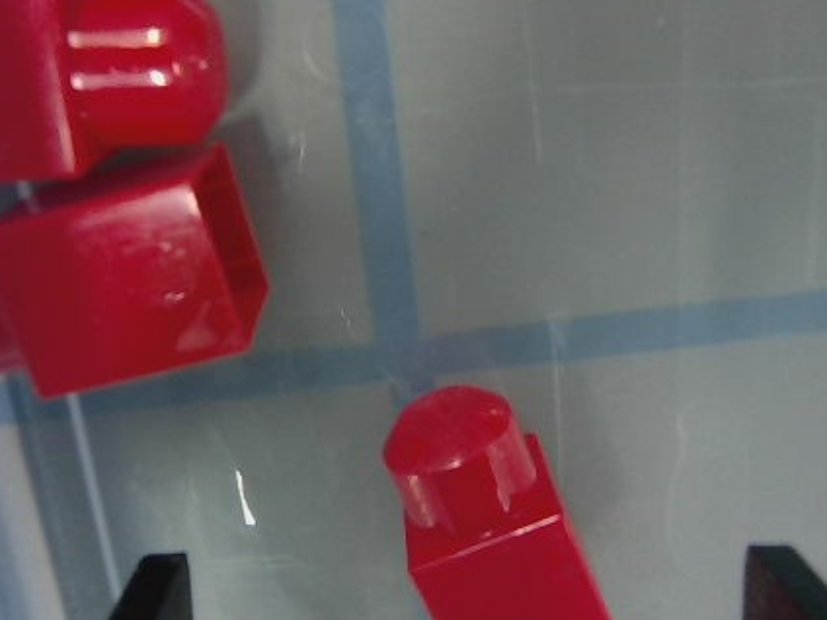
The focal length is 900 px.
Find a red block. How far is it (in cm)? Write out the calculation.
Pixel: (496, 564)
Opposite edges: (414, 576), (567, 513)
Apparent span = √((567 - 414)² + (576 - 513)²) = 165 px
True span ≈ 3.0 cm
Depth = focal length × true span / apparent span = 900 × 3.0 / 165 = 16.4 cm
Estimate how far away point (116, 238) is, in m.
0.144
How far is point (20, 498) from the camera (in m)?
0.198
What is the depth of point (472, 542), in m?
0.164
